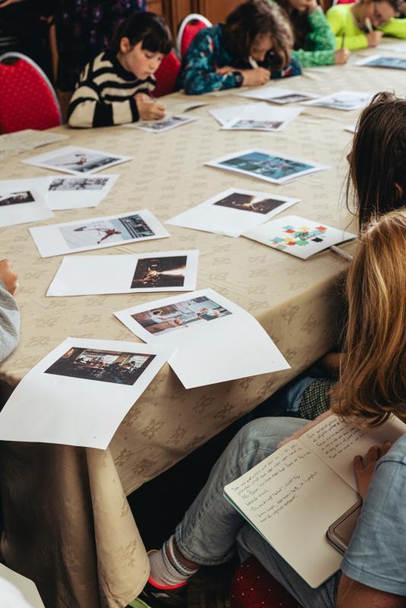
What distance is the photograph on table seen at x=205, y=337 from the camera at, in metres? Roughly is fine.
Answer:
Maybe 2.02 m.
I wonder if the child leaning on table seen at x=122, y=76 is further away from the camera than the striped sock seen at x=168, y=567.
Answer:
yes
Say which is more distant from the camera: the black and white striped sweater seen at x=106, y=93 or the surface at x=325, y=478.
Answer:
That would be the black and white striped sweater seen at x=106, y=93.
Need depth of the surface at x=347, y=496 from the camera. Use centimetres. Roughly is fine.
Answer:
That's 188 cm.
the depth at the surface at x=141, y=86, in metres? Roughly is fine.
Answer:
The surface at x=141, y=86 sits about 3.45 m away.
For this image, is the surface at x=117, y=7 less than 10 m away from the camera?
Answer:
yes
